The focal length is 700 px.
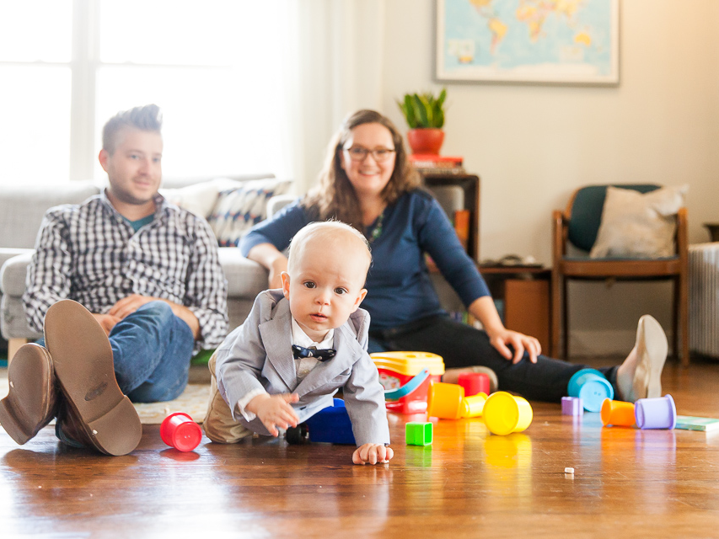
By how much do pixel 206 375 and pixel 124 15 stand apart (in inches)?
91.8

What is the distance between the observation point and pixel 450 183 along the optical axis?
3.25 m

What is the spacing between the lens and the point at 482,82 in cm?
361

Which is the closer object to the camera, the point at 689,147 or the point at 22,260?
the point at 22,260

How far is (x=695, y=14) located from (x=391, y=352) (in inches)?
117

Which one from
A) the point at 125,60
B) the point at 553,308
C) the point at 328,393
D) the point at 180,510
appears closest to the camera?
the point at 180,510

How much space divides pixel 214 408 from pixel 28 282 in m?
0.74

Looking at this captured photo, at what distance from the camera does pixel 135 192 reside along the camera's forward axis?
69.5 inches

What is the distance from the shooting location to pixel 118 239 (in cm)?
180

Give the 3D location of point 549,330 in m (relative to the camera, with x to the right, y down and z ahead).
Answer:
(0.84, 0.27, 3.09)

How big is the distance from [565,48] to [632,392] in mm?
2427

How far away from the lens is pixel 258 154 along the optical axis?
360 centimetres

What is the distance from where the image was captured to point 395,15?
11.8ft

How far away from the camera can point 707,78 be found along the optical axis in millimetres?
3707

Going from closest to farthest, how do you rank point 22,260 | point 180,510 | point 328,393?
1. point 180,510
2. point 328,393
3. point 22,260

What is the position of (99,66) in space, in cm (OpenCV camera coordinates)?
(-135, -106, 362)

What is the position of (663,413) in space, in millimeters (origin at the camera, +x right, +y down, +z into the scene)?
(646, 305, 1488)

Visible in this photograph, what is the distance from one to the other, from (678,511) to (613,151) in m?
3.07

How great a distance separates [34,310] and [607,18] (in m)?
3.15

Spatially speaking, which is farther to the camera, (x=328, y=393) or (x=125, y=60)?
(x=125, y=60)

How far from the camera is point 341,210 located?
2.01 metres

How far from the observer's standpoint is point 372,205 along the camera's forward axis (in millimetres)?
2087
